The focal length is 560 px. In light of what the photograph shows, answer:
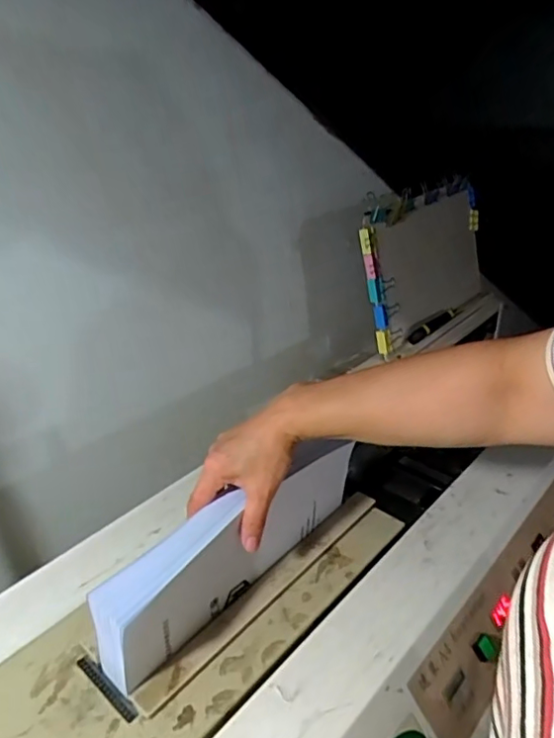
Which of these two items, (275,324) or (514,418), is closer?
(514,418)

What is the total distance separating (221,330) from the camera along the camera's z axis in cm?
123.4

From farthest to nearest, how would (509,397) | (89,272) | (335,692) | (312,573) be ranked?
1. (89,272)
2. (312,573)
3. (335,692)
4. (509,397)

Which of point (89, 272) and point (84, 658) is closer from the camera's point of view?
point (84, 658)

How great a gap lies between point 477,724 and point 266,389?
2.691 ft

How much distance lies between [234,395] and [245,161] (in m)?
0.471

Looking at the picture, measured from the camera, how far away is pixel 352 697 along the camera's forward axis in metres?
0.465

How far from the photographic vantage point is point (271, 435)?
1.610ft

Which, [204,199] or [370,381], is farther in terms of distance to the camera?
[204,199]

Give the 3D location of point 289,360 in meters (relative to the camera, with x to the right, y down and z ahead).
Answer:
(0.028, -0.019, 1.297)

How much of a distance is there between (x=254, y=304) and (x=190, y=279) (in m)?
0.154

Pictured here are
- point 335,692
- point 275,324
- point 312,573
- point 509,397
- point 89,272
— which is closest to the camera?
point 509,397

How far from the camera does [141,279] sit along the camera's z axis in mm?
1114

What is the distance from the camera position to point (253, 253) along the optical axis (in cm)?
120.3

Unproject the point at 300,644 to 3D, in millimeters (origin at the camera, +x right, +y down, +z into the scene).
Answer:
(21, 250, 511)

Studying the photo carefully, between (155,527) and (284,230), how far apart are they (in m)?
0.761

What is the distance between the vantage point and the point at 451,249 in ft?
3.682

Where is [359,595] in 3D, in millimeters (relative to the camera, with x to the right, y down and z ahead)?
(81, 222, 554)

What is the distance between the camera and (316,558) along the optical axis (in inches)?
23.29

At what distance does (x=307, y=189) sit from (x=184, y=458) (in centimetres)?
61.0

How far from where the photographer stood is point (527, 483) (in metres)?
0.685

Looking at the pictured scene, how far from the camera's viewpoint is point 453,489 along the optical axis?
2.250 ft

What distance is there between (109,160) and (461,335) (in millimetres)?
730
